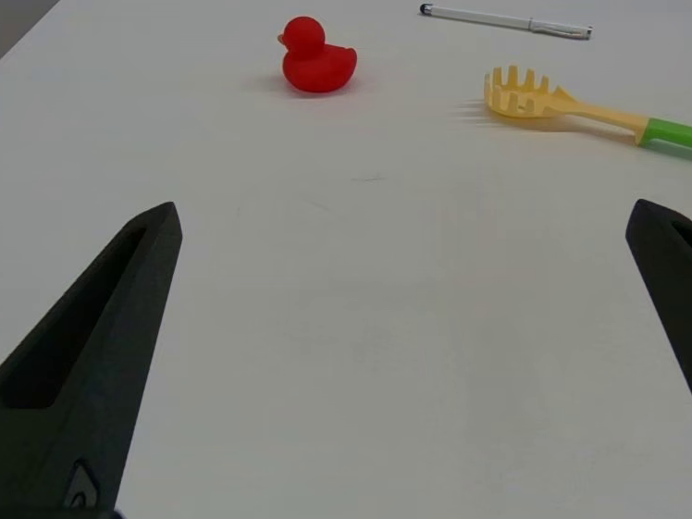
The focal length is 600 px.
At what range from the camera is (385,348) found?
0.24 meters

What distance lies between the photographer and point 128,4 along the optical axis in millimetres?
539

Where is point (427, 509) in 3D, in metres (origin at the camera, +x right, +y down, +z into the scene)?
(0.026, 0.080, 0.191)

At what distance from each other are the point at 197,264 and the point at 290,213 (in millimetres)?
54

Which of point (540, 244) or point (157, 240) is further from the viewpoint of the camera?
point (540, 244)

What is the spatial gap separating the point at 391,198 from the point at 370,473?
15.2 cm

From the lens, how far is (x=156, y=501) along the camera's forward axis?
19.7 cm

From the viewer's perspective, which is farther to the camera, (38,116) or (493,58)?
(493,58)

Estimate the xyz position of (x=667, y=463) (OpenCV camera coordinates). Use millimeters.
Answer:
(108, 69, 197)

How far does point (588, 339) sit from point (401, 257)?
0.09 metres

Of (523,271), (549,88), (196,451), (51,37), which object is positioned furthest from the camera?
(51,37)

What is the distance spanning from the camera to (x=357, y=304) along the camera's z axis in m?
0.26

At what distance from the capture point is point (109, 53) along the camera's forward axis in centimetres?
46.1

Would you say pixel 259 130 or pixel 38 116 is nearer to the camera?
pixel 259 130

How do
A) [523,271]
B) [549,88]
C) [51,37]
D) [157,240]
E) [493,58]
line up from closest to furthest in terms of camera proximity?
[157,240]
[523,271]
[549,88]
[493,58]
[51,37]

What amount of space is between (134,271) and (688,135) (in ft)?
1.08

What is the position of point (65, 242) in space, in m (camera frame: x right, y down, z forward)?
(-0.137, -0.008, 0.295)

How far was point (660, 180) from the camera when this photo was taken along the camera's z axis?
1.034ft

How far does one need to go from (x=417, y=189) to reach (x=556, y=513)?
0.581ft

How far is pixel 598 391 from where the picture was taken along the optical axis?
0.22 meters

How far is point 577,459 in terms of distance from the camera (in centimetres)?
20.1

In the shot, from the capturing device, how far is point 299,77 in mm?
391

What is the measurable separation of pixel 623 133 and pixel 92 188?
1.011 ft
